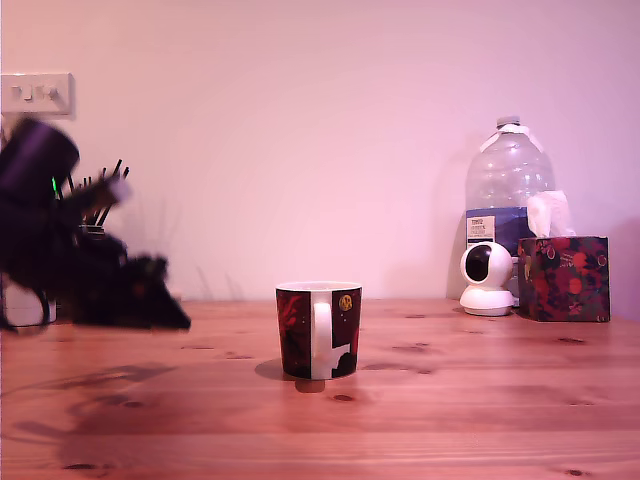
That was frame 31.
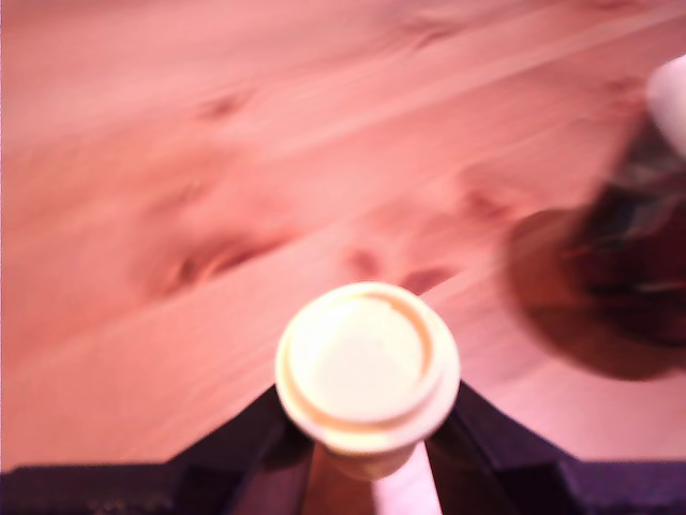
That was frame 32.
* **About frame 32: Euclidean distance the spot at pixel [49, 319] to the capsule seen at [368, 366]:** 0.130 meters
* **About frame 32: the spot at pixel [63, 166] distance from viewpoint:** 0.200 meters
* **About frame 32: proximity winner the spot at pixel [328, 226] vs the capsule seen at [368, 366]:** the capsule seen at [368, 366]
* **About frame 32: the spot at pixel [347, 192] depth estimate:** 0.211 meters
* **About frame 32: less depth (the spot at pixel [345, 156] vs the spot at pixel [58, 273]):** the spot at pixel [58, 273]
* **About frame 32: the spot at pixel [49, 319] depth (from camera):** 0.163 meters
